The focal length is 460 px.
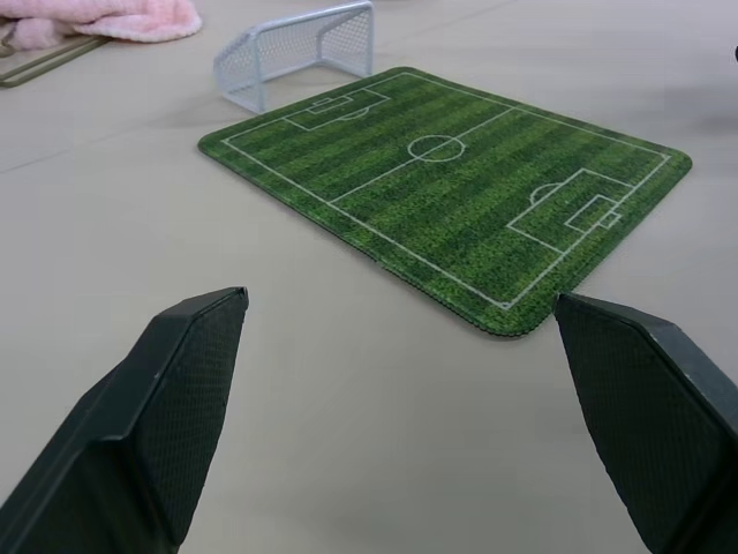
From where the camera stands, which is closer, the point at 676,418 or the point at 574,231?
the point at 676,418

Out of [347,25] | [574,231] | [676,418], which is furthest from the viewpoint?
[347,25]

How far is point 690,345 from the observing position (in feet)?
0.228

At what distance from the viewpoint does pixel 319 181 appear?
24.6cm

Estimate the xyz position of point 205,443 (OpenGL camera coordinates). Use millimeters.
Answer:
(-28, -28, -77)

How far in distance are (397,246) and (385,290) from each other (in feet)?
0.083

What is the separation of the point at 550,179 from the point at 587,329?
17.4 centimetres

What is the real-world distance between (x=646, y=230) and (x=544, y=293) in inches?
2.89

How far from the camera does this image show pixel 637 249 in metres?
0.199

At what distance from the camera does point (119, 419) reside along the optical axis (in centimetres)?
5.7

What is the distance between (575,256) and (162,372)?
0.178 m

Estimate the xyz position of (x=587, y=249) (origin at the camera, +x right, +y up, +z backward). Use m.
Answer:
(0.096, 0.013, -0.197)

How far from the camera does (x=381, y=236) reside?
20.9 centimetres

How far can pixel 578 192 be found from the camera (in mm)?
233

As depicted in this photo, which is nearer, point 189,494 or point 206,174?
point 189,494

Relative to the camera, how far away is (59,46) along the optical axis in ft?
1.519

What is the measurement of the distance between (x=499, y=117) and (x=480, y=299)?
0.178m

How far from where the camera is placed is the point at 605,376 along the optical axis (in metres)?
0.081

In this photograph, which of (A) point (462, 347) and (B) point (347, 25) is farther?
(B) point (347, 25)

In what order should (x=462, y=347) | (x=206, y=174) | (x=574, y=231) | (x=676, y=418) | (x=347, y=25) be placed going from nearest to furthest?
(x=676, y=418) → (x=462, y=347) → (x=574, y=231) → (x=206, y=174) → (x=347, y=25)

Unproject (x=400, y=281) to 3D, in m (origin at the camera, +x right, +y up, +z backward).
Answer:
(0.014, -0.001, -0.190)

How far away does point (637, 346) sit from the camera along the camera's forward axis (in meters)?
0.072

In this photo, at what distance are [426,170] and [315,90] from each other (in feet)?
0.478
